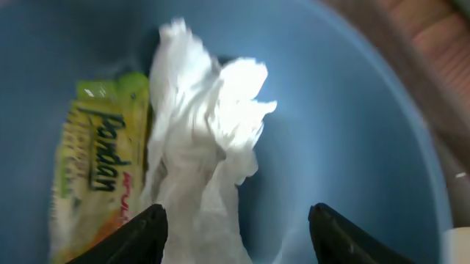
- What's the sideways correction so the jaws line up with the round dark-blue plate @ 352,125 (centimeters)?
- 5.3 cm right to line up with the round dark-blue plate @ 352,125.
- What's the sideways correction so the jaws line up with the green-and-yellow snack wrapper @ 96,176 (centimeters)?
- 5.8 cm left to line up with the green-and-yellow snack wrapper @ 96,176.
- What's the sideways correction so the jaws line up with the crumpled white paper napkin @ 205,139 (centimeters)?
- 1.4 cm left to line up with the crumpled white paper napkin @ 205,139.
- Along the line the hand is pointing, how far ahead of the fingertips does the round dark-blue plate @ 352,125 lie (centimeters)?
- About 2.6 cm along the axis.
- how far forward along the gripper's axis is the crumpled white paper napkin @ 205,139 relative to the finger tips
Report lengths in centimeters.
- I'd say 2.9 cm.
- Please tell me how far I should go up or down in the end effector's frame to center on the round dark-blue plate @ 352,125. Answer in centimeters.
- For the arm to point straight at the round dark-blue plate @ 352,125, its up/down shift in the gripper's own frame is 2.8 cm up.
